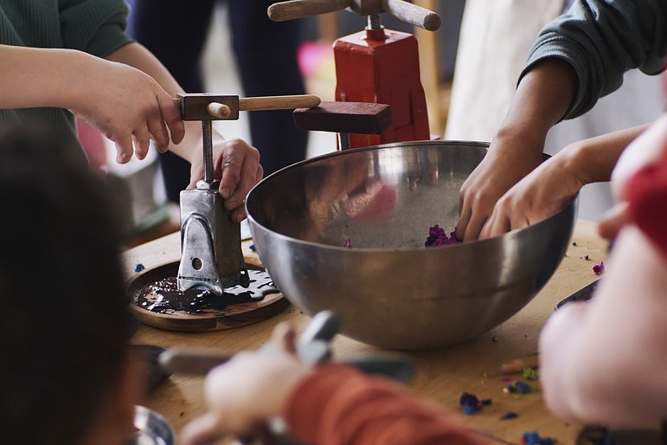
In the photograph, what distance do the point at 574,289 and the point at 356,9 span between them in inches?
19.4

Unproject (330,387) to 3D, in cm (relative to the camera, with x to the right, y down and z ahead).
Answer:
(0, 10, 59)

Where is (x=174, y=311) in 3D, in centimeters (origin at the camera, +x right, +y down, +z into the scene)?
(-18, 10, 111)

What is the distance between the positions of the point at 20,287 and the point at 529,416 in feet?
1.66

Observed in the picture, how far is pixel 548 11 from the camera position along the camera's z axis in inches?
87.0

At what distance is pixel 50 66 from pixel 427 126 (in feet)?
1.79

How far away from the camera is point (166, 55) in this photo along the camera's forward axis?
2374 millimetres

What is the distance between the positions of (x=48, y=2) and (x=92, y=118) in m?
0.38

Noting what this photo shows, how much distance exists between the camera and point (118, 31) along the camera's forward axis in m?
1.50

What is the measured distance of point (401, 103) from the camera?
1.34 metres

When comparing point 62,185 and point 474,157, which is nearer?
point 62,185

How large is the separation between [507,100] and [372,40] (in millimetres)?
1036

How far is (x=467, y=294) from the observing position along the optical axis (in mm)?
888

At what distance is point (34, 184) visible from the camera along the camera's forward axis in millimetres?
534

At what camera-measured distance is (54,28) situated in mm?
1429

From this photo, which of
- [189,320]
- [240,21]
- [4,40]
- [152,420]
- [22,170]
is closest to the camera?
[22,170]

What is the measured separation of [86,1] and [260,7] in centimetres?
100

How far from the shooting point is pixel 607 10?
1263mm

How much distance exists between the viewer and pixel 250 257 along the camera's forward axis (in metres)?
1.26

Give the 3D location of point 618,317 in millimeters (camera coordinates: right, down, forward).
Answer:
(166, 55, 555)

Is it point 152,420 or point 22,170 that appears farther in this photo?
point 152,420

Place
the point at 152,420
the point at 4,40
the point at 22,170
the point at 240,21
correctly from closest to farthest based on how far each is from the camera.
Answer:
the point at 22,170, the point at 152,420, the point at 4,40, the point at 240,21

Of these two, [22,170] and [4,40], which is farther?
[4,40]
